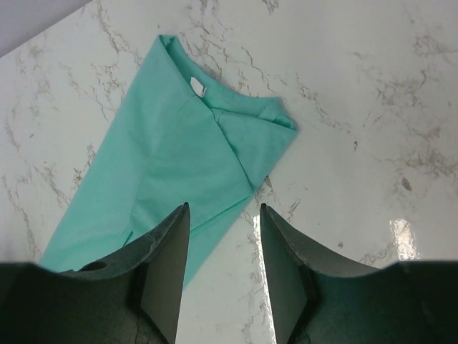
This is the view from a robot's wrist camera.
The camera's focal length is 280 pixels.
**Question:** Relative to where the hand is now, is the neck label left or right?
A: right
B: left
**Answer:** B: left

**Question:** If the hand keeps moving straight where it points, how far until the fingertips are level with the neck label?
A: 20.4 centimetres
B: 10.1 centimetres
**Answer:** A: 20.4 centimetres

